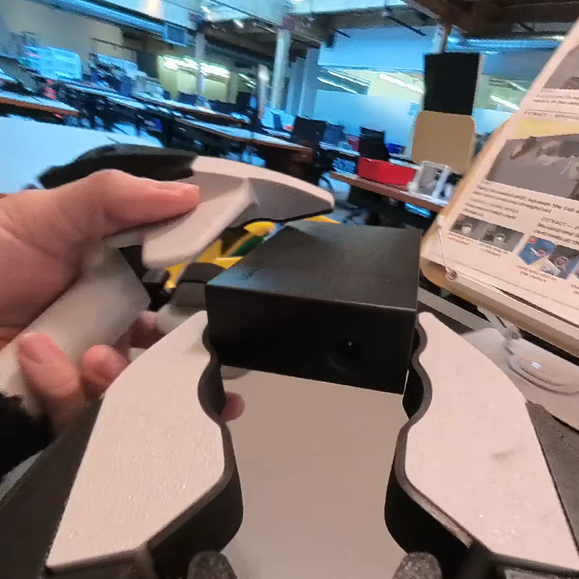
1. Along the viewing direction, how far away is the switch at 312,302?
10.4 centimetres.
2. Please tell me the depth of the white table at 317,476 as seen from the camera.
27.8 centimetres.
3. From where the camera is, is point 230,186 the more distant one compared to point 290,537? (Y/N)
N.
